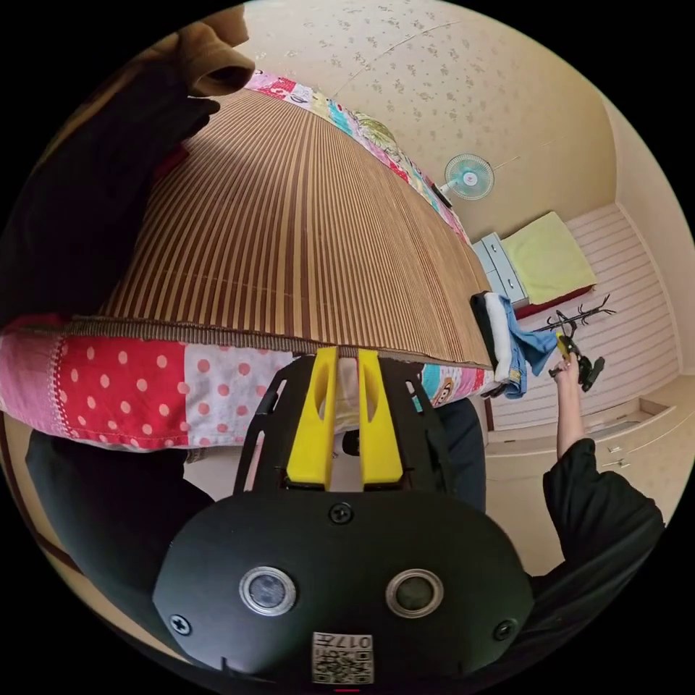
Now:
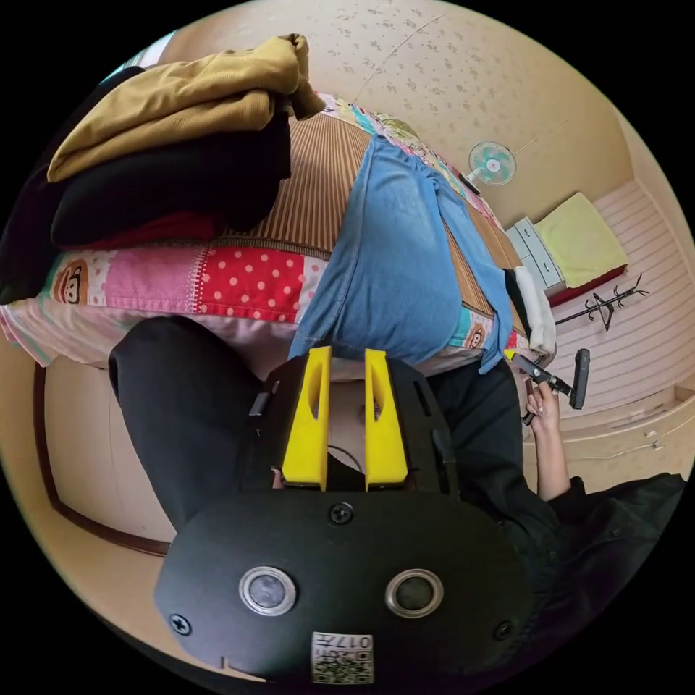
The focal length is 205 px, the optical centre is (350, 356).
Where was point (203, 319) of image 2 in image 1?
[84, 441]
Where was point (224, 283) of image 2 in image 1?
[83, 405]
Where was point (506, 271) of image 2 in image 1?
[475, 297]
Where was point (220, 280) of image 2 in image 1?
[78, 401]
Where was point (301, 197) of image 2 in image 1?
[204, 218]
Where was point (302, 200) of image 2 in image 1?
[203, 224]
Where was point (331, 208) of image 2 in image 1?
[250, 234]
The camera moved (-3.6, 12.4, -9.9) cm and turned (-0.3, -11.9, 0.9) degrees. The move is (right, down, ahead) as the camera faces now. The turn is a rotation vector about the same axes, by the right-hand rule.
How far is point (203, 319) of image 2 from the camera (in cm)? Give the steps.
In image 1: (84, 441)
Lens distortion: too large to triangulate
Estimated depth ~ 21.2 cm
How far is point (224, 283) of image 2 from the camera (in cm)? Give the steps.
In image 1: (83, 405)
Lens distortion: too large to triangulate
Estimated depth ~ 20.4 cm
